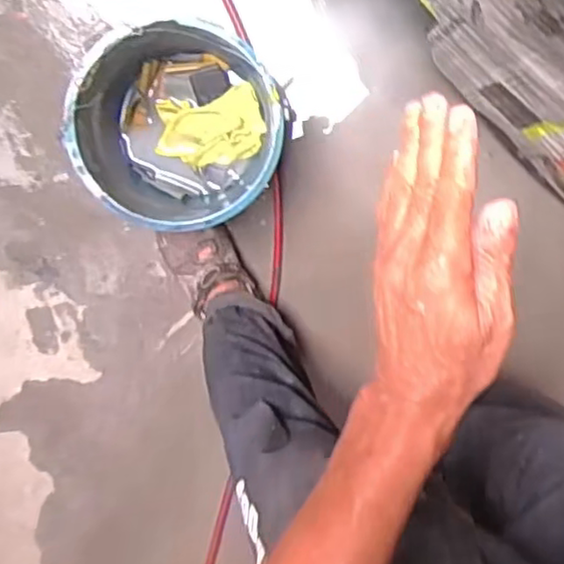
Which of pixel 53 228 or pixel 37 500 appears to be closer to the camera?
pixel 53 228

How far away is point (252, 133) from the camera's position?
0.989 meters

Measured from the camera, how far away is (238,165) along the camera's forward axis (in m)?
0.999

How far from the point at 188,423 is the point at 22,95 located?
614 millimetres

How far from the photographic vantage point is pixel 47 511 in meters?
1.278

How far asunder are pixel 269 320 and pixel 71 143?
385mm

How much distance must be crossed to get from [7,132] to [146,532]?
28.80 inches

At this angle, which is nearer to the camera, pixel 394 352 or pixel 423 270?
pixel 423 270

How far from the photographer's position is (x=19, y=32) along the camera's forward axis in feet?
3.507

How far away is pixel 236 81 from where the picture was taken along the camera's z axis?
96.7 centimetres

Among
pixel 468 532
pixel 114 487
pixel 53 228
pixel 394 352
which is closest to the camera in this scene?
pixel 394 352

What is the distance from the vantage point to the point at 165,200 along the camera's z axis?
971 mm

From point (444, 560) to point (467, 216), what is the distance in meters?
0.387

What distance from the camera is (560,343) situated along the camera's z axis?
1163 mm

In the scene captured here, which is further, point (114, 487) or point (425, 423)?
point (114, 487)

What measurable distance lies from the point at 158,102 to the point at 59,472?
681mm

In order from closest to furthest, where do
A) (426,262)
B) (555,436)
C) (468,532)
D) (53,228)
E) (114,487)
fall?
(426,262) → (468,532) → (555,436) → (53,228) → (114,487)

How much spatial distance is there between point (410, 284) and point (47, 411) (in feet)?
3.342

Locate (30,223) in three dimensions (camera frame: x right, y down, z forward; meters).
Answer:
(-0.382, -0.099, 1.079)

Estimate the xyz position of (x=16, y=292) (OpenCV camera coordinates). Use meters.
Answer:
(-0.428, 0.006, 1.174)

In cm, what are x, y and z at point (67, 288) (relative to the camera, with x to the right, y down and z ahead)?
(-33.5, 0.0, 112.9)

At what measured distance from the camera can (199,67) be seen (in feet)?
3.099

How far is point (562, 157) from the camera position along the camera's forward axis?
0.823 metres
